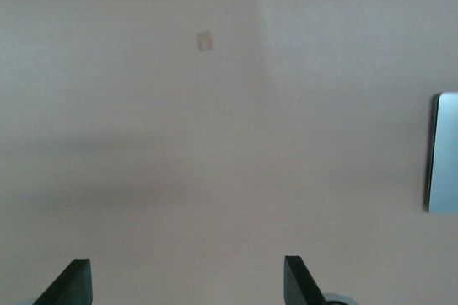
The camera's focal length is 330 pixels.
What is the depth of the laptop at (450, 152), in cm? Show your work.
True span ≈ 21.3 cm
Opposite edges: (450, 92), (450, 213)
Apparent span = 213 - 92 = 121 px
Distance from the camera = focal length · true span / apparent span = 330 · 21.3 / 121 = 58.1 cm
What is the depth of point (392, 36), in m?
0.524
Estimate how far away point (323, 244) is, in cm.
59.2
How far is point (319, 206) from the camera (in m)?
0.578
